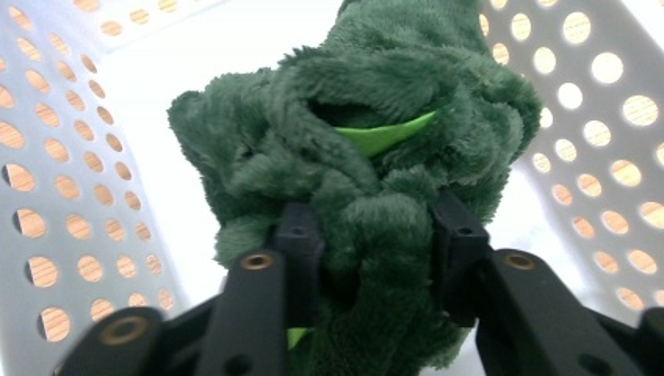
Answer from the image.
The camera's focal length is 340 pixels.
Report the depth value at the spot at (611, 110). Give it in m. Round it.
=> That's 0.10 metres.
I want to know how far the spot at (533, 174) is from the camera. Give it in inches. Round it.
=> 5 inches from the camera.
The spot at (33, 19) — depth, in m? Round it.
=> Approximately 0.13 metres.
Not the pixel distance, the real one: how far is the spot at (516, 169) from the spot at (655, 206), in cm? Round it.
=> Just about 5 centimetres.
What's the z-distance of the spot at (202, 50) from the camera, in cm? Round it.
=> Roughly 17 centimetres.
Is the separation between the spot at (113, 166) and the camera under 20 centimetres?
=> Yep
